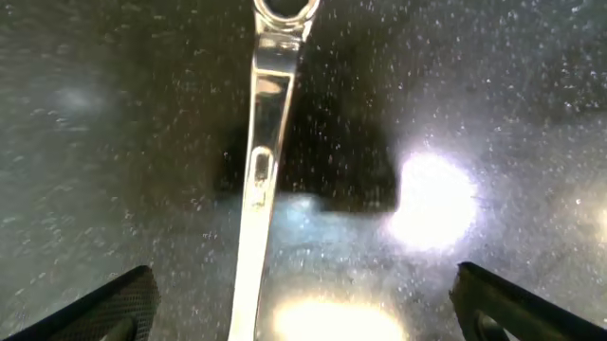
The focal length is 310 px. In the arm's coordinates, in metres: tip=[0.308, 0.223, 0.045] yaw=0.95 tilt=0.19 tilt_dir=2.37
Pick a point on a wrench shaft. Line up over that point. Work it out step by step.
Wrench shaft: at (262, 170)
Spot straight below the gripper: (300, 230)
Offset right in the picture ≈ -0.016 m
Offset up in the picture ≈ 0.026 m
Picture right, in the arm's axes = (cos(yaw), sin(yaw)) = (cos(0.95), sin(0.95)) = (0.582, 0.813)
Picture up, in the arm's axes = (-sin(yaw), cos(yaw)) = (-0.813, 0.582)
Move = offset right × picture right + offset up × picture up = -0.016 × (0.582, 0.813) + 0.026 × (-0.813, 0.582) = (-0.030, 0.002) m
Goal = tip + move = (0.308, 0.223) + (-0.030, 0.002) = (0.278, 0.225) m
Distance to move = √((-0.030)² + 0.002²) = 0.030 m
Lined up already (within 0.02 m)? 0.030 ≥ 0.02, so no
